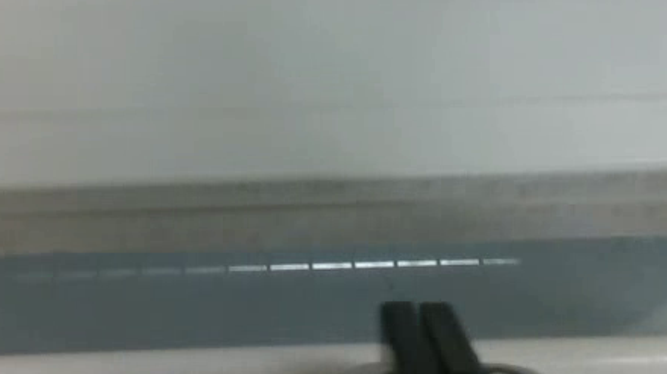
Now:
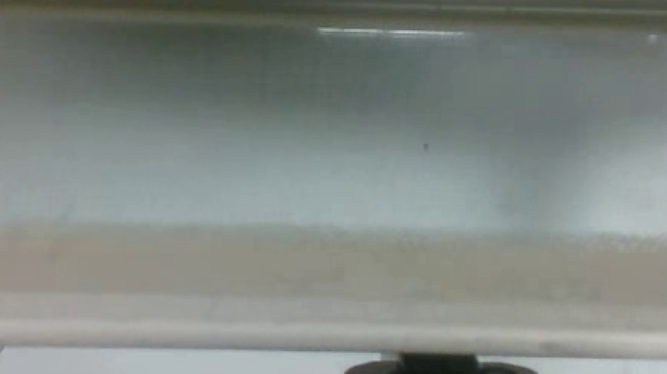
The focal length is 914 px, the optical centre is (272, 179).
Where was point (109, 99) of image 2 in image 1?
out of view
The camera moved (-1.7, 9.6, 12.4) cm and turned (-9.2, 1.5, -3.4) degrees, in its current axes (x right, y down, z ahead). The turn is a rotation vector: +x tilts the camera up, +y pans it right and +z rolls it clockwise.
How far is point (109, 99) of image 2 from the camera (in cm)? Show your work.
Match in image 1: out of view, so can't triangulate
Depth by eye ≈ 41.5 cm
